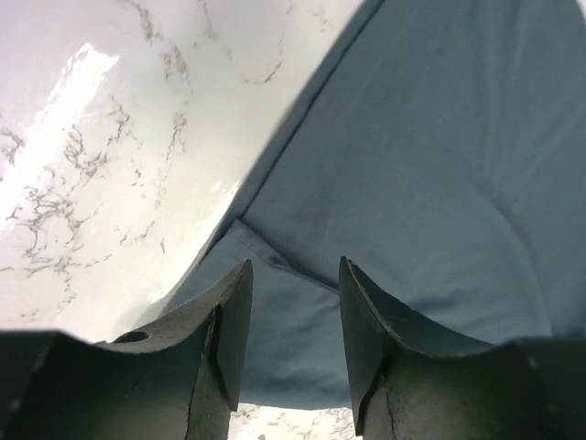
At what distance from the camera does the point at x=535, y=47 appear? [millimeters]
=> That's 237 mm.
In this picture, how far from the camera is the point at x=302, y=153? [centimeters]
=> About 21.3 cm.
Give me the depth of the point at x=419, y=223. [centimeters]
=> The point at x=419, y=223 sits about 27.2 cm away.
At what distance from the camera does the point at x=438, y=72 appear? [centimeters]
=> Somewhere near 22.1 cm.
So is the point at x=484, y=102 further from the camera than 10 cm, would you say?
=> yes
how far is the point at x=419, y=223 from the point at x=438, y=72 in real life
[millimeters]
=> Best guess: 107 mm.
